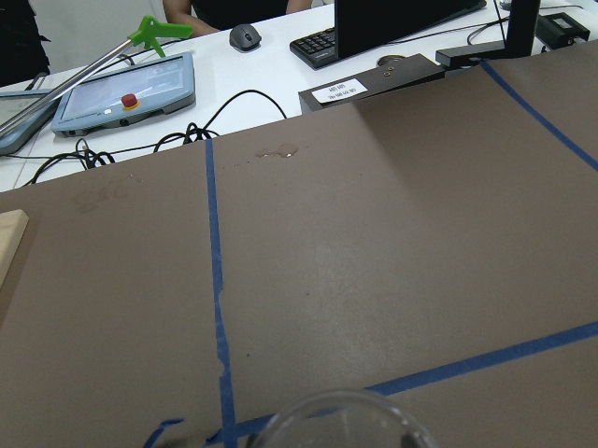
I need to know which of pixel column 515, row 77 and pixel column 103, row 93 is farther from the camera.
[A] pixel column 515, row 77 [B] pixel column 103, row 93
[B] pixel column 103, row 93
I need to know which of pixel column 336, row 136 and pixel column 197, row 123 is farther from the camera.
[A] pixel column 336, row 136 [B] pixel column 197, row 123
[B] pixel column 197, row 123
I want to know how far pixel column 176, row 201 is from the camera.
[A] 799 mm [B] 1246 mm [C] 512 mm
[C] 512 mm
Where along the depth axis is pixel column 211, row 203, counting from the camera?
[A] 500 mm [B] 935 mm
[A] 500 mm
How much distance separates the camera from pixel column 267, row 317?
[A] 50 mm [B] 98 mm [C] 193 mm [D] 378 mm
[D] 378 mm
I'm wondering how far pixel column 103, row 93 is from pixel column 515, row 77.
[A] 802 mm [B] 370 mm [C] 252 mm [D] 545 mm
[A] 802 mm
